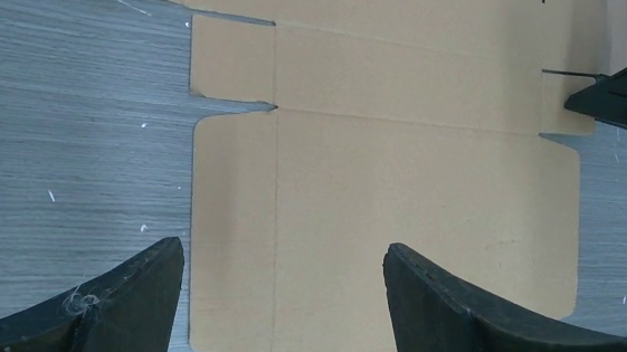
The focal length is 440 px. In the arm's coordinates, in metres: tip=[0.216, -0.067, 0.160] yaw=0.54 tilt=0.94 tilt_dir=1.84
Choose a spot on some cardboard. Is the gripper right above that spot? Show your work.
Cardboard: pixel (408, 47)
Spot straight below the gripper: (202, 219)
Offset right in the image ≈ 0.161 m
Offset up in the image ≈ 0.136 m
Image right, in the arm's axes = (cos(yaw), sin(yaw)) = (cos(0.54), sin(0.54)) = (0.858, 0.514)
Image up, in the arm's axes = (-sin(yaw), cos(yaw)) = (-0.514, 0.858)
Move = offset right * image right + offset up * image up = 0.161 * (0.858, 0.514) + 0.136 * (-0.514, 0.858) = (0.068, 0.199) m
Goal = tip + move = (0.216, -0.067) + (0.068, 0.199) = (0.284, 0.132) m
Distance to move = sqrt(0.068^2 + 0.199^2) = 0.210 m
Lined up (within 0.02 m)? 0.210 >= 0.02, so no
